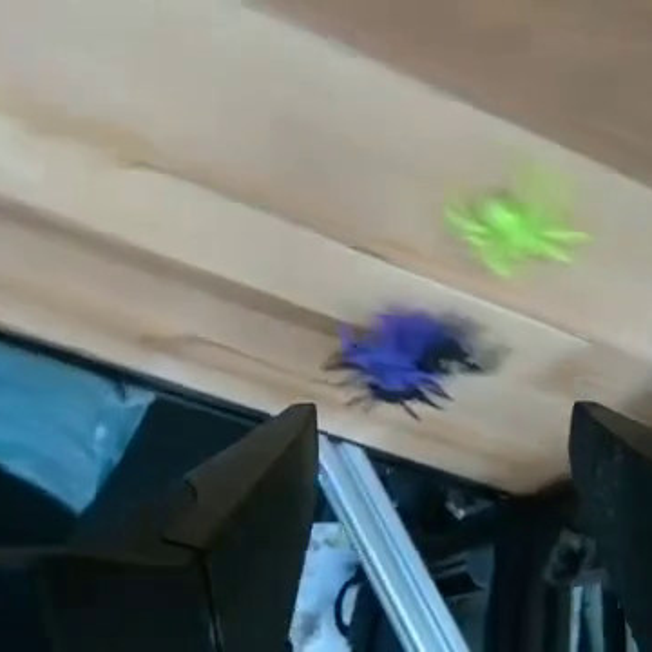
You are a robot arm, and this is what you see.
Prompt: To slide the purple spider @ (401, 354) toward the green spider @ (511, 230), which way should I push it, left or right, from the camera's view?
Response: right

Prompt: True or false: from the camera, it is false that the green spider @ (511, 230) is left of the purple spider @ (401, 354)?
Response: true

Prompt: If you read the image row by row starting at the bottom edge, which of the green spider @ (511, 230) or the purple spider @ (401, 354) comes up first?
Response: the purple spider

